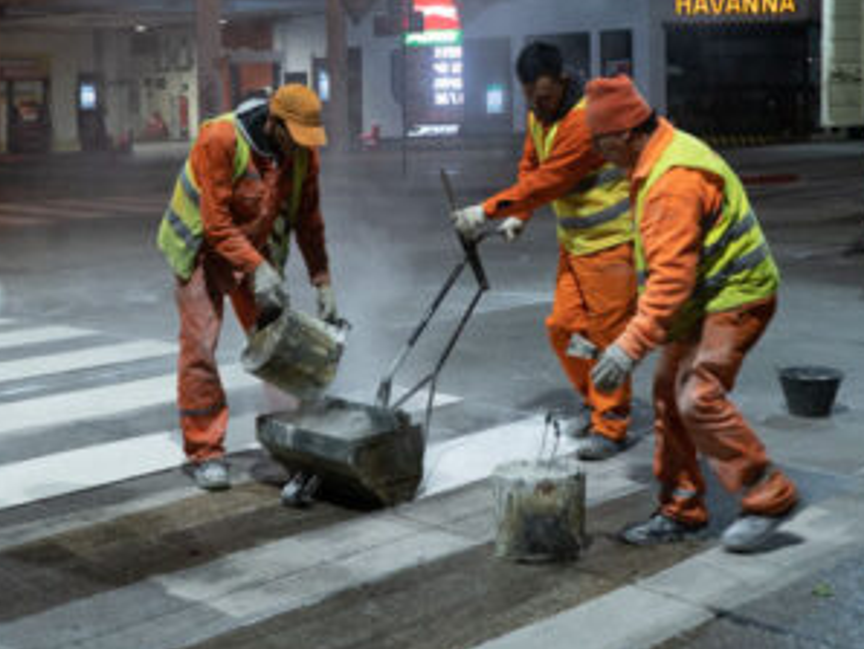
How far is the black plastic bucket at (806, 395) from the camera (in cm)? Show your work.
Endpoints: (777, 380), (843, 380)
Physical size: about 30.2 cm
Size in pixels = 843 - 777 = 66 px
Focal length: about 1360 px
Distance from the camera = focal length * physical size / size in pixels = 1360 * 30.2 / 66 = 622.3 cm
